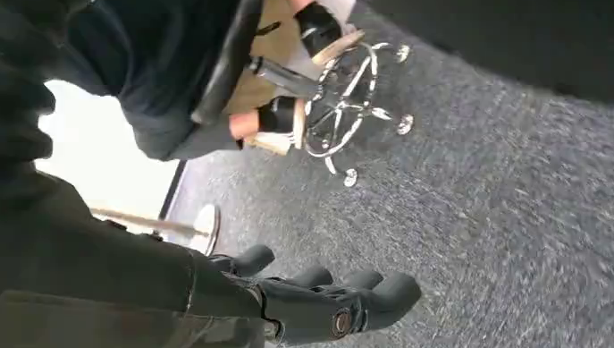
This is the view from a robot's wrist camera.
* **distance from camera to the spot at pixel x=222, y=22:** 799 millimetres
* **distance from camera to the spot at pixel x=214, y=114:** 893 millimetres
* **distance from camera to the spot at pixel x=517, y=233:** 622 millimetres
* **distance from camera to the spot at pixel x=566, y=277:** 541 millimetres
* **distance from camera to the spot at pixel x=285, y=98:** 1129 millimetres
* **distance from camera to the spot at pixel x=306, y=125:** 1130 millimetres
